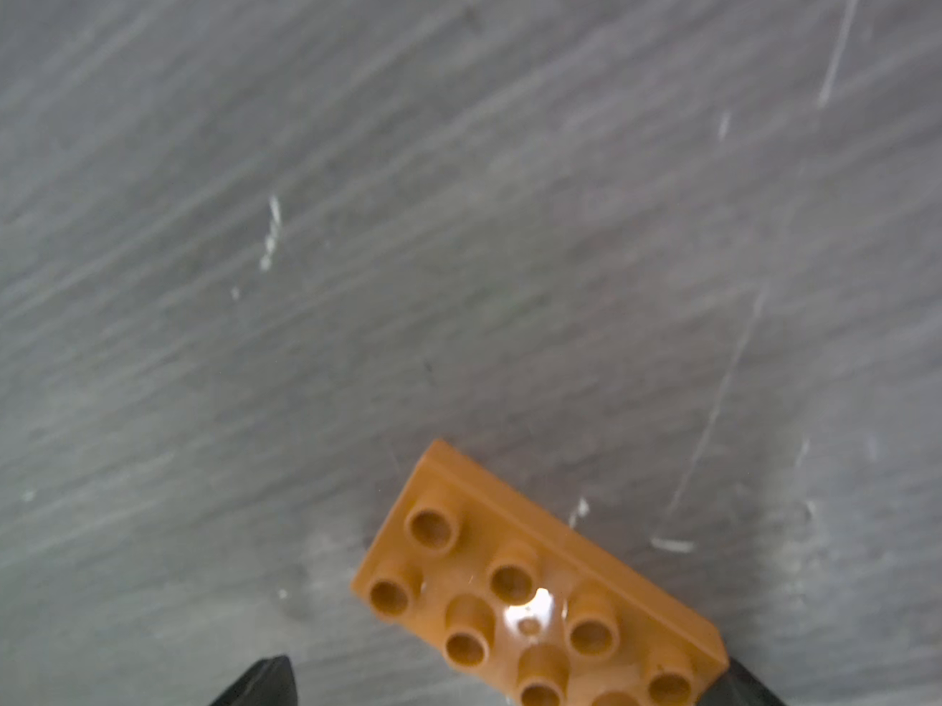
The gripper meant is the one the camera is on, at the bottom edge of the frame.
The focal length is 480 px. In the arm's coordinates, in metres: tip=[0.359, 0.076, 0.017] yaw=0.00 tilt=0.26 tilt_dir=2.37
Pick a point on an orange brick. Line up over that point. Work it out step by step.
Orange brick: pixel (538, 613)
Spot straight below the gripper: (515, 680)
Gap right in the image: about 0.005 m
Gap up in the image: about 0.018 m
Image right, in the arm's axes = (cos(yaw), sin(yaw)) = (cos(0.00), sin(0.00)) = (1.000, 0.000)
Image up, in the arm's axes = (-sin(yaw), cos(yaw)) = (0.000, 1.000)
Move = gap right * image right + gap up * image up = 0.005 * (1.000, 0.000) + 0.018 * (0.000, 1.000) = (0.005, 0.018) m
Goal = tip + move = (0.359, 0.076) + (0.005, 0.018) = (0.364, 0.094) m
Distance to move = sqrt(0.005^2 + 0.018^2) = 0.019 m
Lined up to begin with (within 0.02 m)? 0.019 < 0.02, so yes
